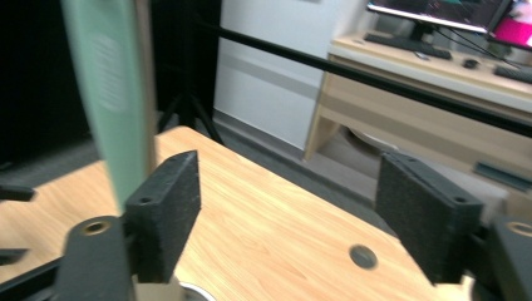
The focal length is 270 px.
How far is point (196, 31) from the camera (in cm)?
147.3
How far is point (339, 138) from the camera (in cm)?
209.8
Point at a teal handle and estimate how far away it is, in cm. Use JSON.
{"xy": [113, 94], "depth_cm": 8.7}
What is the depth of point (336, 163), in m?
1.81
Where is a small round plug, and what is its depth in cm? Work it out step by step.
Position in the image: (363, 257)
Edges: (351, 251), (376, 263)
Apparent span = sqrt((376 - 351)^2 + (263 - 251)^2) = 28 px
Real span: about 4.7 cm
Depth = focal length * real span / apparent span = 270 * 4.7 / 28 = 45.3 cm
